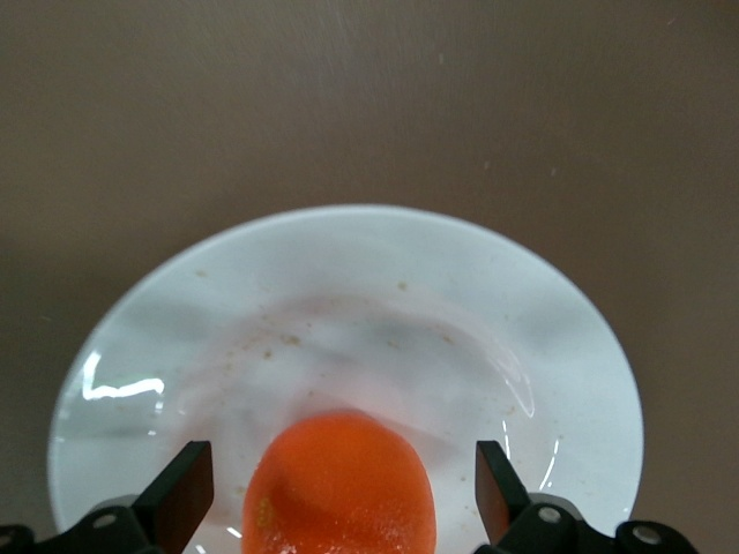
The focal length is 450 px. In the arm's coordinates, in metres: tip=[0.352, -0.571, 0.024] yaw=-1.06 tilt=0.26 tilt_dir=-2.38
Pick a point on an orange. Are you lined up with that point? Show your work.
Orange: at (340, 485)
Where the gripper would land: (345, 450)
Offset right in the image ≈ -0.002 m
Offset up in the image ≈ 0.002 m
Image right, in the arm's axes = (cos(yaw), sin(yaw)) = (cos(-1.06), sin(-1.06)) = (0.489, -0.872)
Image up, in the arm's axes = (-sin(yaw), cos(yaw)) = (0.872, 0.489)
Move = offset right * image right + offset up * image up = -0.002 * (0.489, -0.872) + 0.002 * (0.872, 0.489) = (0.001, 0.003) m
New position = tip + move = (0.352, -0.571) + (0.001, 0.003) = (0.353, -0.568) m
Distance to move = sqrt(0.001^2 + 0.003^2) = 0.003 m
Lined up (within 0.02 m)? 0.003 < 0.02, so yes
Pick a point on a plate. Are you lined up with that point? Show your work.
Plate: at (413, 317)
Where the gripper would land: (345, 450)
Offset right in the image ≈ 0.028 m
Offset up in the image ≈ 0.043 m
Image right, in the arm's axes = (cos(yaw), sin(yaw)) = (cos(-1.06), sin(-1.06)) = (0.489, -0.872)
Image up, in the arm's axes = (-sin(yaw), cos(yaw)) = (0.872, 0.489)
Move = offset right * image right + offset up * image up = 0.028 * (0.489, -0.872) + 0.043 * (0.872, 0.489) = (0.051, -0.003) m
New position = tip + move = (0.352, -0.571) + (0.051, -0.003) = (0.403, -0.574) m
Distance to move = sqrt(0.051^2 + (-0.003)^2) = 0.051 m
Lined up (within 0.02 m)? 0.051 >= 0.02, so no
